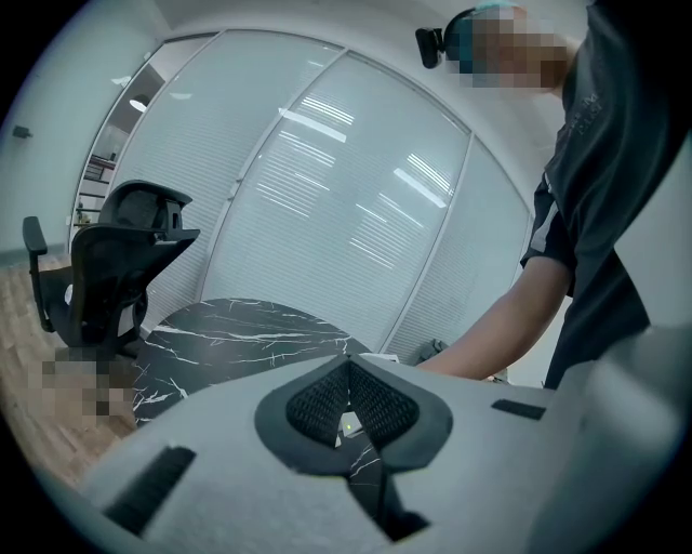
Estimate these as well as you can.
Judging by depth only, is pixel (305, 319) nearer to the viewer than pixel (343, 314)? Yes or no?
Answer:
Yes
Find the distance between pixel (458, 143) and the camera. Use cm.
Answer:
84.1
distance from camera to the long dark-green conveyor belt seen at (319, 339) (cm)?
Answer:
No long dark-green conveyor belt in view
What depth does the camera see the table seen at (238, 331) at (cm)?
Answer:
42.8
